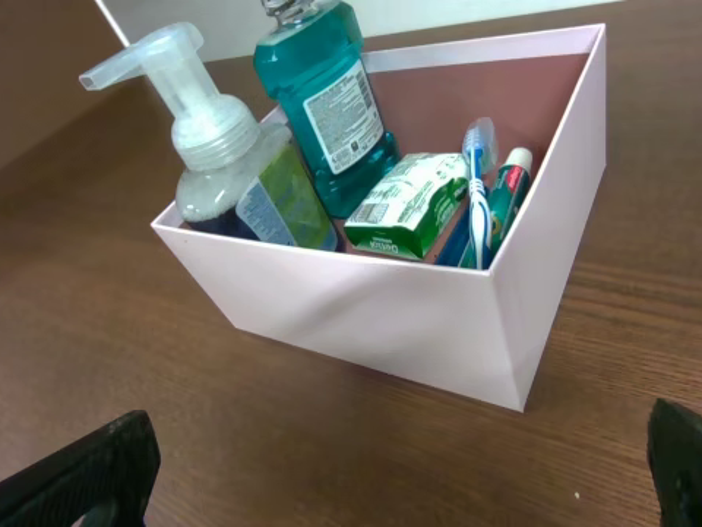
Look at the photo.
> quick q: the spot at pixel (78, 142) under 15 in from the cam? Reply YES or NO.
NO
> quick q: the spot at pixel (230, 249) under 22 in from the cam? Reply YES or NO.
YES
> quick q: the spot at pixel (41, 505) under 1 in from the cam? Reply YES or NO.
NO
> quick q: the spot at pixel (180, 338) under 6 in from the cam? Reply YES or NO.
NO
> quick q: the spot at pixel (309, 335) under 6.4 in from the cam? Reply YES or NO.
NO
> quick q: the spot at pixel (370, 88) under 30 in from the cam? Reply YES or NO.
YES
